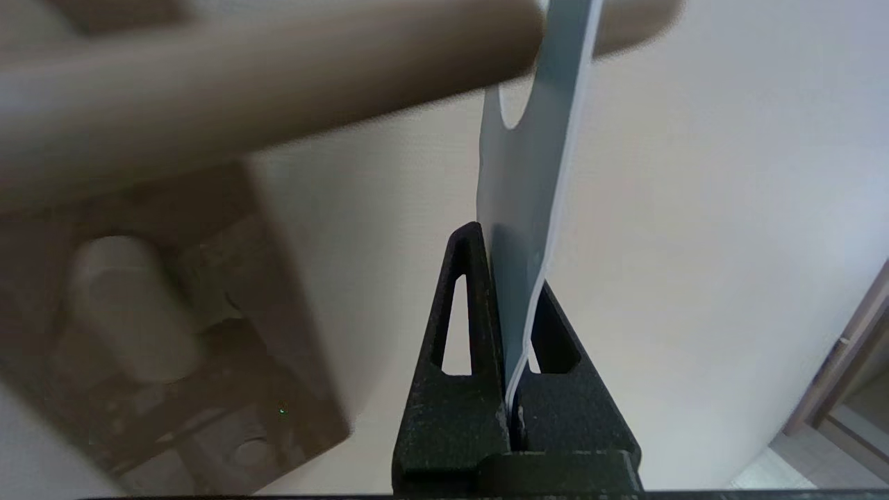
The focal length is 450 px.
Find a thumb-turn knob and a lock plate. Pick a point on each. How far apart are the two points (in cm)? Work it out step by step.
Thumb-turn knob: at (128, 305), depth ≈ 11.6 cm
Lock plate: at (228, 292), depth ≈ 13.1 cm
Gap across the image ≈ 1.9 cm
Depth gap = 13.1 − 11.6 = 1.5 cm
Total distance = √(gap across the image² + depth gap²) = √(1.9² + 1.5²) = 2.4 cm
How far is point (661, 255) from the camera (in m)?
0.307
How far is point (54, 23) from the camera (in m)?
0.101
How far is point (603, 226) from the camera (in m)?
0.256
